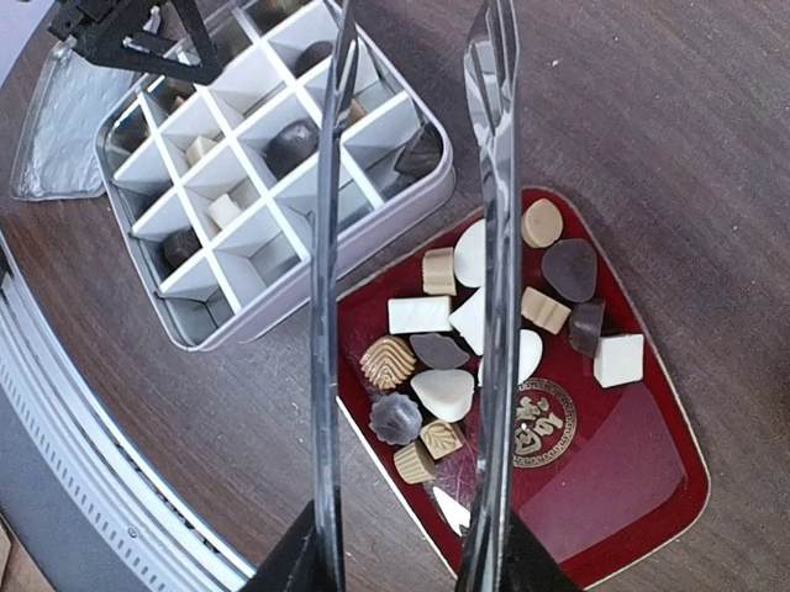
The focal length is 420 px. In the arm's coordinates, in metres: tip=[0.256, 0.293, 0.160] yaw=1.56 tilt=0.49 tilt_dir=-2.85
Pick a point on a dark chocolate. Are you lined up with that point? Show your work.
Dark chocolate: at (437, 350)
Going straight down, the gripper lands at: (445, 408)
Error right in the image ~ -0.003 m
Error up in the image ~ 0.030 m
Image right, in the arm's axes = (cos(yaw), sin(yaw)) = (cos(1.56), sin(1.56)) = (0.011, 1.000)
Image up, in the arm's axes = (-sin(yaw), cos(yaw)) = (-1.000, 0.011)
Move = error right * image right + error up * image up = -0.003 * (0.011, 1.000) + 0.030 * (-1.000, 0.011) = (-0.030, -0.003) m
New position = tip + move = (0.256, 0.293) + (-0.030, -0.003) = (0.226, 0.290) m
Distance to move = sqrt((-0.030)**2 + (-0.003)**2) = 0.030 m
Lined up (within 0.02 m)? 0.030 >= 0.02, so no
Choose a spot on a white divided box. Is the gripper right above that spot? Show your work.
White divided box: at (245, 280)
Going straight down, the gripper lands at: (445, 408)
Error right in the image ~ -0.109 m
Error up in the image ~ 0.071 m
Image right, in the arm's axes = (cos(yaw), sin(yaw)) = (cos(1.56), sin(1.56)) = (0.011, 1.000)
Image up, in the arm's axes = (-sin(yaw), cos(yaw)) = (-1.000, 0.011)
Move = error right * image right + error up * image up = -0.109 * (0.011, 1.000) + 0.071 * (-1.000, 0.011) = (-0.072, -0.108) m
New position = tip + move = (0.256, 0.293) + (-0.072, -0.108) = (0.184, 0.185) m
Distance to move = sqrt((-0.072)**2 + (-0.108)**2) = 0.130 m
Lined up (within 0.02 m)? 0.130 >= 0.02, so no
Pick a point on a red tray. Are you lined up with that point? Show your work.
Red tray: at (612, 484)
Going straight down, the gripper lands at: (445, 408)
Error right in the image ~ 0.105 m
Error up in the image ~ -0.060 m
Image right, in the arm's axes = (cos(yaw), sin(yaw)) = (cos(1.56), sin(1.56)) = (0.011, 1.000)
Image up, in the arm's axes = (-sin(yaw), cos(yaw)) = (-1.000, 0.011)
Move = error right * image right + error up * image up = 0.105 * (0.011, 1.000) + (-0.060) * (-1.000, 0.011) = (0.061, 0.104) m
New position = tip + move = (0.256, 0.293) + (0.061, 0.104) = (0.317, 0.397) m
Distance to move = sqrt(0.061**2 + 0.104**2) = 0.121 m
Lined up (within 0.02 m)? 0.121 >= 0.02, so no
